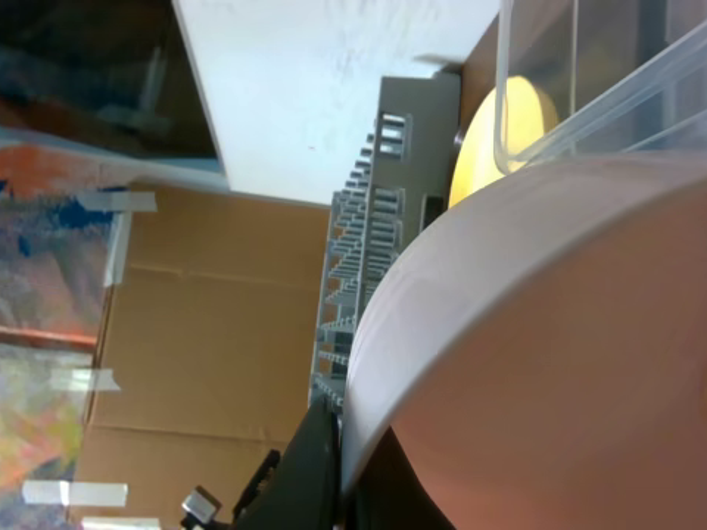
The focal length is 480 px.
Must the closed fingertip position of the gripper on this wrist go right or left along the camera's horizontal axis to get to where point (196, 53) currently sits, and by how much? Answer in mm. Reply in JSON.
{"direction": "left", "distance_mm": 212}

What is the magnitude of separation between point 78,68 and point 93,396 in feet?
2.52

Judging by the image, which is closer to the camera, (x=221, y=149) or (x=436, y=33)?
(x=436, y=33)

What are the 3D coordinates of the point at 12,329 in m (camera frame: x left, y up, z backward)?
(0.805, -0.151, -1.093)

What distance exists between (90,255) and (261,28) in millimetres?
821

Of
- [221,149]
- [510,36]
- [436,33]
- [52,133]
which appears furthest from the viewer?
[52,133]

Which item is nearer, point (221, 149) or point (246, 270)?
point (221, 149)

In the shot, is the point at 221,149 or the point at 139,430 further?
the point at 139,430

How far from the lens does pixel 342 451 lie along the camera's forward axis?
77 mm

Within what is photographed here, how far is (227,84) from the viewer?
2.350 ft

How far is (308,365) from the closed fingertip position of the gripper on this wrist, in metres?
1.11

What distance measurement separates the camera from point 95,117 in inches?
42.63

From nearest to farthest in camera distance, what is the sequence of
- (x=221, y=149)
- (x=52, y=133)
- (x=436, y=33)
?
(x=436, y=33), (x=221, y=149), (x=52, y=133)

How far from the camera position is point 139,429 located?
110.8 cm

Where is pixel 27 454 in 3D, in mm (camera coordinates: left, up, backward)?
(748, -434, -1064)

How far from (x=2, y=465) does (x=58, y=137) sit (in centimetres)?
76.5

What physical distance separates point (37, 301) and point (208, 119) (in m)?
0.66

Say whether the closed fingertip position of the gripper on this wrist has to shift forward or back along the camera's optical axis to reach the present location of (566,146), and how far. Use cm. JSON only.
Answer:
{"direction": "forward", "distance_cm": 7.8}

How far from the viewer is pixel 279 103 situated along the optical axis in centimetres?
75.2

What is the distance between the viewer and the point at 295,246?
1221 millimetres

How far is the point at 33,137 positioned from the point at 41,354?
524mm

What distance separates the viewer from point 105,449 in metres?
1.09

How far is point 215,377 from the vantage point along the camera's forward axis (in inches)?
45.17

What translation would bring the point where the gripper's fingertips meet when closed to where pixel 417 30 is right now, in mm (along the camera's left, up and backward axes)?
(-75, 302, -448)

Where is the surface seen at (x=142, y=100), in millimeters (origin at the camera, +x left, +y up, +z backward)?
(501, 389, -1108)

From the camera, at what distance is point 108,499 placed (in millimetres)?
1078

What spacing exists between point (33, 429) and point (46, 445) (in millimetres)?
48
